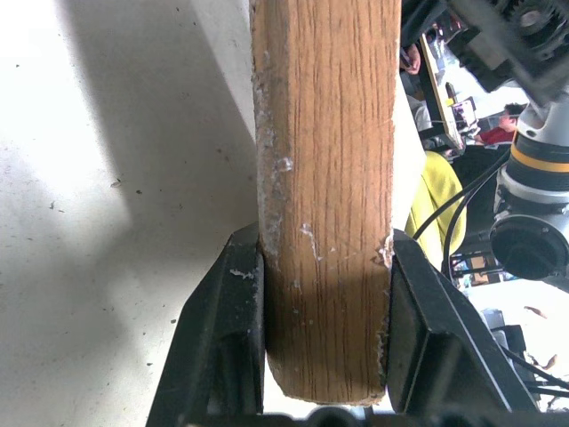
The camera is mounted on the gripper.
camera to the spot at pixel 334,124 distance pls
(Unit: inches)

2.5 in

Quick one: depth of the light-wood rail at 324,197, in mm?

65 mm

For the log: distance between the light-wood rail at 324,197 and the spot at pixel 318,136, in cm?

1.1 cm

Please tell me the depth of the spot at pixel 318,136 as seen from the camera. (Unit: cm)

6.4 cm

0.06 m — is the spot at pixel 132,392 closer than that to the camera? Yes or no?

no

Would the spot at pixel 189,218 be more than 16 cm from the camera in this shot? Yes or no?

no

